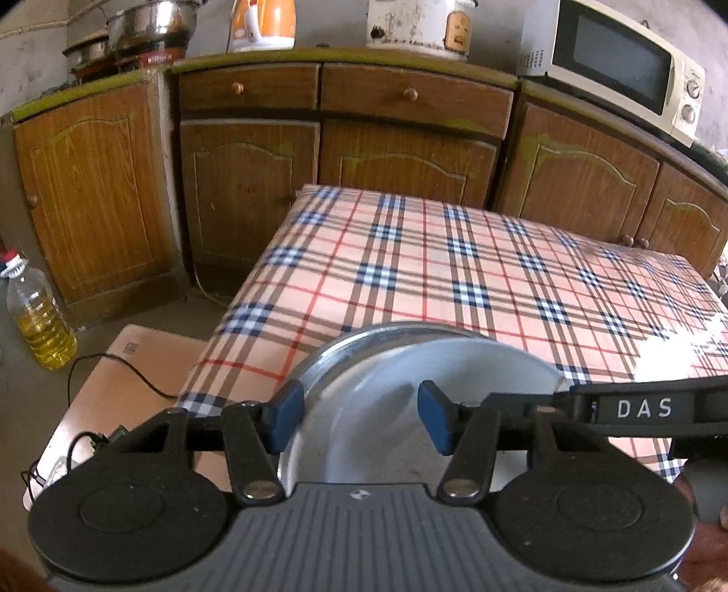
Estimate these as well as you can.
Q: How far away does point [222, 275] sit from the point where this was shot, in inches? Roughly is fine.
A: ~36 inches
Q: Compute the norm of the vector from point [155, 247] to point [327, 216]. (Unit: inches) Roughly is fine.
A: ~26 inches
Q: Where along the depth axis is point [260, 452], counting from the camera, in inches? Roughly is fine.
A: ~3 inches
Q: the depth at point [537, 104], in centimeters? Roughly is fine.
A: ~52 centimeters
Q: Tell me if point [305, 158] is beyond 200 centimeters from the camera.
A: No
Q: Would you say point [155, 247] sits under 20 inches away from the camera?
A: No
